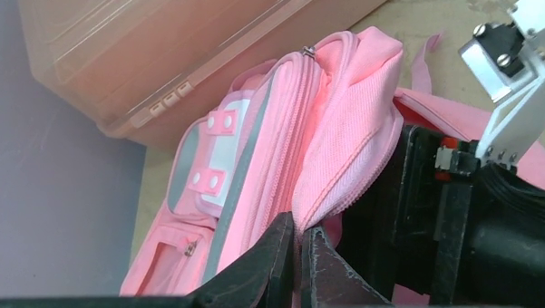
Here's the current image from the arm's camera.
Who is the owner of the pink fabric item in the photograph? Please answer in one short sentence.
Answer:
The photograph does not show who owns the pink fabric item, so I cannot tell.
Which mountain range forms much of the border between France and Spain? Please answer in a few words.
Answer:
The Pyrenees
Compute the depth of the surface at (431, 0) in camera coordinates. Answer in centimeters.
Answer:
49.3 cm
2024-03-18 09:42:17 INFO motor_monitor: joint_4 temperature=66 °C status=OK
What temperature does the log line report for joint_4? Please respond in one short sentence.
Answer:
The log line reports a temperature of 66 °C for joint_4.
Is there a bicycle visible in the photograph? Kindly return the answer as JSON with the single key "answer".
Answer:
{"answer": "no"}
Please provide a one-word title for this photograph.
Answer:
Gripping
